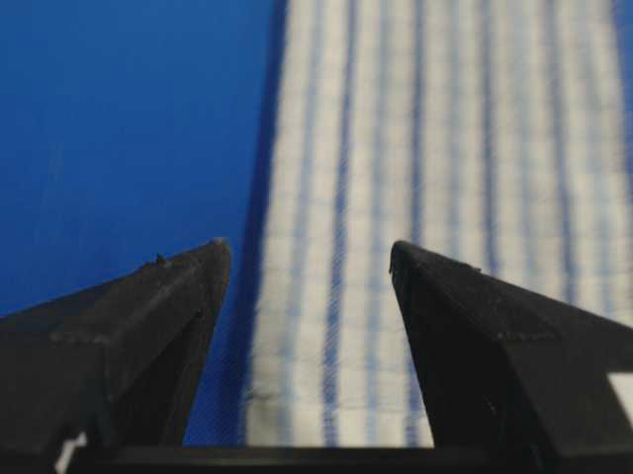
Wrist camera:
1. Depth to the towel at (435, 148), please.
23.1 cm
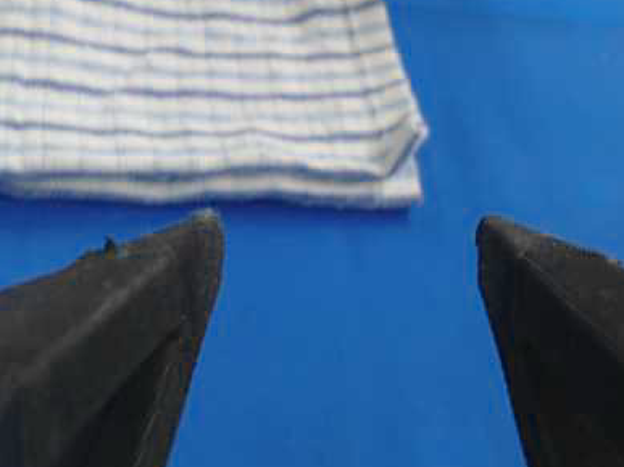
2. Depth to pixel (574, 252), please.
13.6 cm
